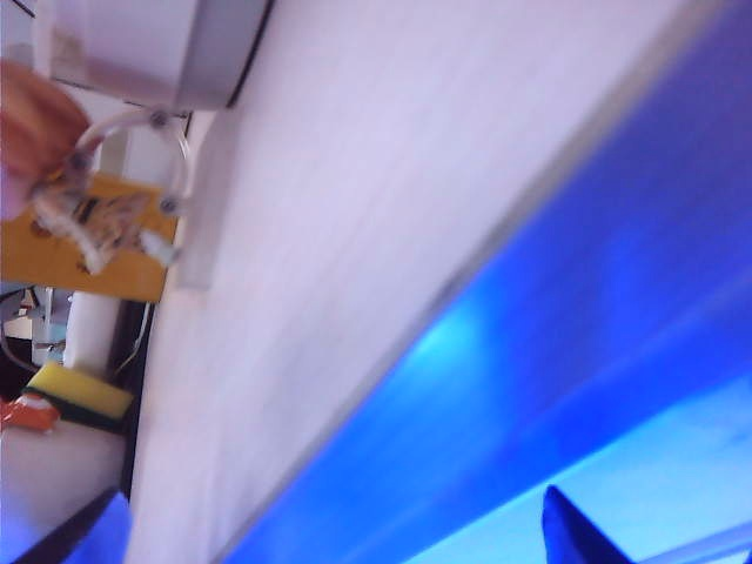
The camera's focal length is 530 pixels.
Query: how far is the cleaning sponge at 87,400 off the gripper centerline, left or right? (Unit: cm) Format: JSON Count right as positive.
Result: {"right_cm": -21.4}
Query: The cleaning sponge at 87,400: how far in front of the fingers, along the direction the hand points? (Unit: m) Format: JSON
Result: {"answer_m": 0.226}
